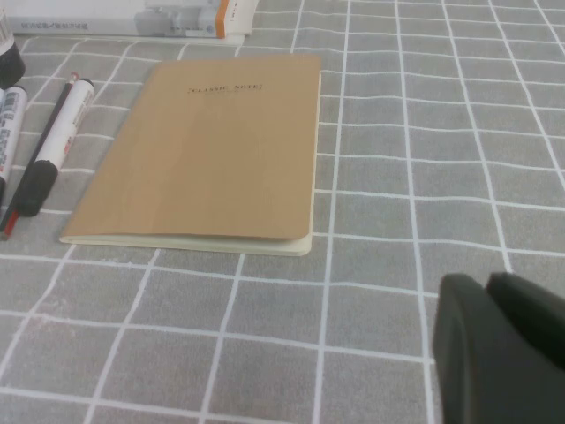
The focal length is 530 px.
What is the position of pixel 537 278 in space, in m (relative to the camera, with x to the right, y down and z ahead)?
(0.135, 0.031, 0.277)

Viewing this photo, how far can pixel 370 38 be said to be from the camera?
48.5 cm

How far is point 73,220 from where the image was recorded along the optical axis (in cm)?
30.9

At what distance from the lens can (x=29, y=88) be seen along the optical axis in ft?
1.409

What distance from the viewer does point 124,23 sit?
18.98 inches

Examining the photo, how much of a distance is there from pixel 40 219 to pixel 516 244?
27.2 cm

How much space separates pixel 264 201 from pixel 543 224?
160 millimetres

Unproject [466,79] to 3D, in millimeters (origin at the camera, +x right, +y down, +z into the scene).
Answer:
(152, -111, 429)

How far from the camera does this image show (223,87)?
1.330 feet

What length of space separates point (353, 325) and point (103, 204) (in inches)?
6.38

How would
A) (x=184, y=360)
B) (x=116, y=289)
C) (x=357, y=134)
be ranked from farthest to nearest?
(x=357, y=134) → (x=116, y=289) → (x=184, y=360)

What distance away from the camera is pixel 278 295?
272mm

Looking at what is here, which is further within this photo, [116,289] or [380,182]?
[380,182]

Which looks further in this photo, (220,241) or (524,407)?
(220,241)

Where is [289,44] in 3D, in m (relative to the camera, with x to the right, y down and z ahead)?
(0.012, -0.155, 0.478)

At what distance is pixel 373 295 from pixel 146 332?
0.114 metres

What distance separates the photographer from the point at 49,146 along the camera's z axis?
35.0cm

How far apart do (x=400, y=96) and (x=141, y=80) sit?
0.678 feet

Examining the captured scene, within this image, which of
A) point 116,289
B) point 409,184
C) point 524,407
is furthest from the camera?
point 409,184

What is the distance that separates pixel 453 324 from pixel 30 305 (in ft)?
0.748

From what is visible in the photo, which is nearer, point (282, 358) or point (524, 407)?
point (524, 407)

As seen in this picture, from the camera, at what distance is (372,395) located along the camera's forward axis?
0.761 ft

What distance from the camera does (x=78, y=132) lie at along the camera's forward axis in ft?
1.252
